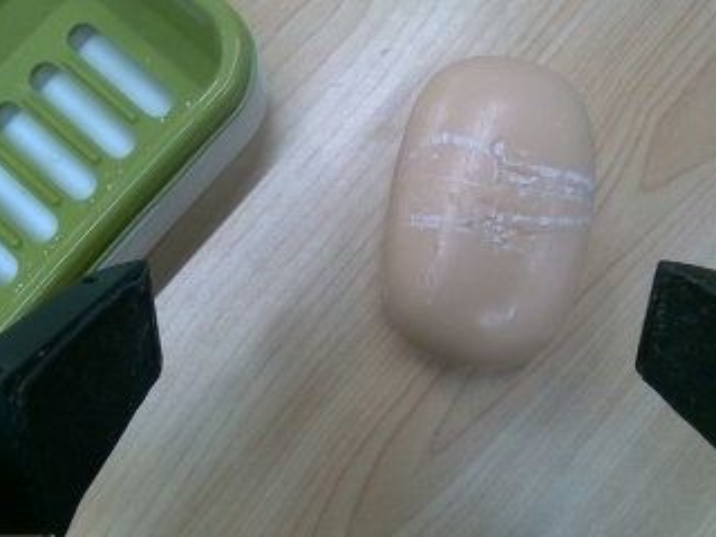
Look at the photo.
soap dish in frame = Yes.
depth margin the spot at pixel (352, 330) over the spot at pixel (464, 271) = 2.3 centimeters.
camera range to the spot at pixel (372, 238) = 15.7 centimeters.
